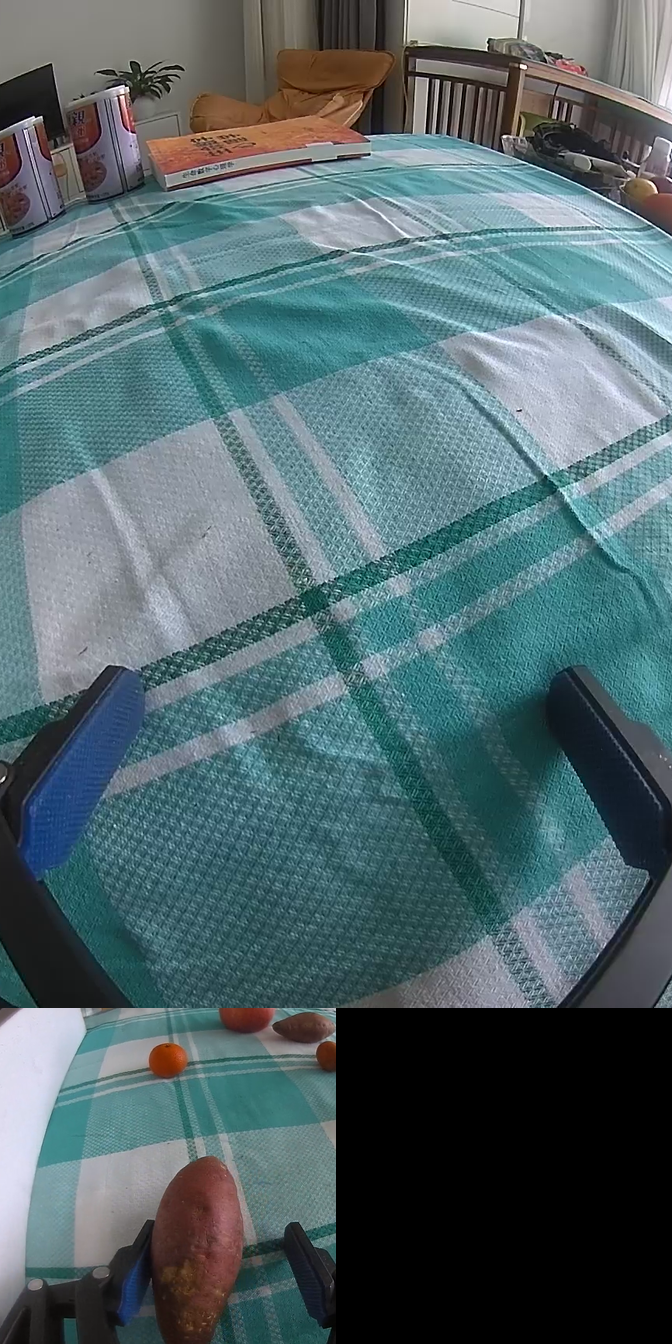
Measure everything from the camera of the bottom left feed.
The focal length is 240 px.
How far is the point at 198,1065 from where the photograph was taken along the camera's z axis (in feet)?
0.680

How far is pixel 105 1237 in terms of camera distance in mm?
132

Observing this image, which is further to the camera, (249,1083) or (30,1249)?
(249,1083)

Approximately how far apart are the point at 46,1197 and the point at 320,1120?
0.207 m

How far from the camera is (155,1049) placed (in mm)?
191

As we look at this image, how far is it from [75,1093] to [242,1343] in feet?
0.783

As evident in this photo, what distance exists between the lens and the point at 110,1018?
33.0 cm

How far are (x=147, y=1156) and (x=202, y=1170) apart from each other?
0.058 m

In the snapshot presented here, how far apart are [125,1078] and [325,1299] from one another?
22.4cm

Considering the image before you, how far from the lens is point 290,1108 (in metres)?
0.160

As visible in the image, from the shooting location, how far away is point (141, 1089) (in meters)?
0.199

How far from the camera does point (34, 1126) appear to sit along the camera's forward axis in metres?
0.174

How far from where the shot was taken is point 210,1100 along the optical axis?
177mm

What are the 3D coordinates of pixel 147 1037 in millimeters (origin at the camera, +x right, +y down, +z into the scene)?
(-33, -167, 260)

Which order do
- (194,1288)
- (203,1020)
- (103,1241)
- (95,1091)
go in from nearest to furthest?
(194,1288) < (103,1241) < (95,1091) < (203,1020)

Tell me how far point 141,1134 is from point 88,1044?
0.205 metres

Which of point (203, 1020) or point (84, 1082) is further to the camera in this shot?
point (203, 1020)

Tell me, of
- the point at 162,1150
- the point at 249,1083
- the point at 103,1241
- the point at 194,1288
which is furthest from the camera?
the point at 249,1083

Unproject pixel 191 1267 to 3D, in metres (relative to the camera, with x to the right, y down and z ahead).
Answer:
(0.007, 0.033, 0.083)

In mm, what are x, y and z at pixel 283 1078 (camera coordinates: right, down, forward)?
(99, -87, 181)

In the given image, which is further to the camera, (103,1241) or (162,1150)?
(162,1150)

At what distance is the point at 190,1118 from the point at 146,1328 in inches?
5.42

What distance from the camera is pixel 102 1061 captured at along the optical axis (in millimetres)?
242
